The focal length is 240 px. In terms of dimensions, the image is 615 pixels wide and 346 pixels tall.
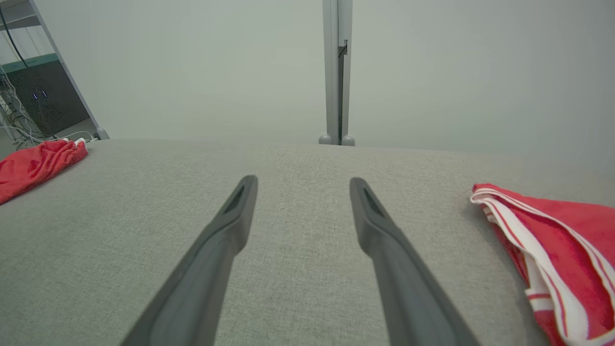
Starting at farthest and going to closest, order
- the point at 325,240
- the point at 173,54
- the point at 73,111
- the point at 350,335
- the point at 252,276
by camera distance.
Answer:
the point at 73,111
the point at 173,54
the point at 325,240
the point at 252,276
the point at 350,335

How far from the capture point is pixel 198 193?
1.023 feet

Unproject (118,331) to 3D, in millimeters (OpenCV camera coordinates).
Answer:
(-149, 130, 179)

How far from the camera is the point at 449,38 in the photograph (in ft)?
1.668

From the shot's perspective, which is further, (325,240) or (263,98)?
(263,98)

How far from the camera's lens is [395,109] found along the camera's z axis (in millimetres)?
628

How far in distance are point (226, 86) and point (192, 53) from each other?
0.130 metres

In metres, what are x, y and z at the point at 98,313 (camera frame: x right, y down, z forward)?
(-0.178, 0.124, 0.192)

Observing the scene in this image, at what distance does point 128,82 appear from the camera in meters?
0.806

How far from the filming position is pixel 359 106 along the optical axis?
25.59 inches

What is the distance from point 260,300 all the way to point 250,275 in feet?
0.082

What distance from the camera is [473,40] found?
497 mm

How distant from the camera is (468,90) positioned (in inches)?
21.83

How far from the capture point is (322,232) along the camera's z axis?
0.790 ft

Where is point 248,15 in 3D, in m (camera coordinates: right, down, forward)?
(-0.145, -0.389, 0.590)

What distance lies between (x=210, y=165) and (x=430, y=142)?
57.4 cm

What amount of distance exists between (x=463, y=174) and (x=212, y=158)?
0.385 meters

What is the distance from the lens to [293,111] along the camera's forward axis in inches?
27.76

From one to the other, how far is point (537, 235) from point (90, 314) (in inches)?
15.29

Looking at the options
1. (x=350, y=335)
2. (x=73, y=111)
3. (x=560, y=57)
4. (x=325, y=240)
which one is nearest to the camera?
(x=350, y=335)

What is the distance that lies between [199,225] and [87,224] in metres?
0.152

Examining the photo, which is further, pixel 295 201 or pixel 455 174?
pixel 455 174

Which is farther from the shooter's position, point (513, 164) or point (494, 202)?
point (513, 164)
